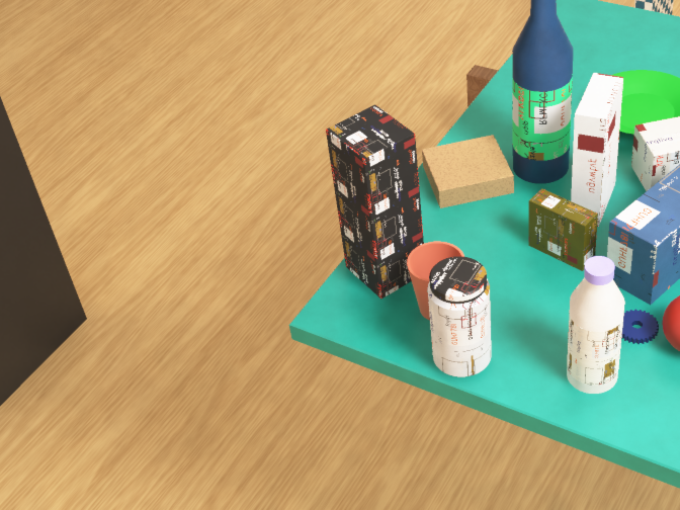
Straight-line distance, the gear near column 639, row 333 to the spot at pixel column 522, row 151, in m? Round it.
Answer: 0.3 m.
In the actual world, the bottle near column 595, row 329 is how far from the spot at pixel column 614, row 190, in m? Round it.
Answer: 0.4 m.
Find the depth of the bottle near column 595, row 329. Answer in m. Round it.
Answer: 1.1 m.
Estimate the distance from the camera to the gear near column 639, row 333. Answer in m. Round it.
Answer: 1.3 m.
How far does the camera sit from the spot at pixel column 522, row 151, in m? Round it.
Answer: 1.5 m.
